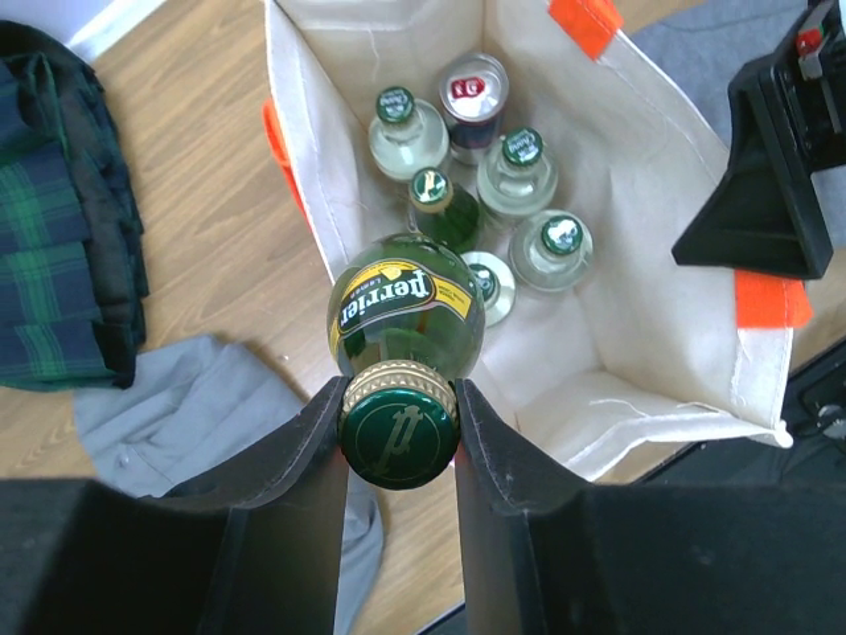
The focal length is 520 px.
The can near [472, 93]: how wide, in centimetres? 4.4 centimetres
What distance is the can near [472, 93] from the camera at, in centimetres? 39.0 centimetres
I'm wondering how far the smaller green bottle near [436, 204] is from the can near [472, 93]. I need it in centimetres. 11.3 centimetres
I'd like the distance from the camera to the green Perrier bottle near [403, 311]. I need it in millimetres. 166 millimetres
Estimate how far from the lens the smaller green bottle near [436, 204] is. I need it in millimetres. 338 millimetres
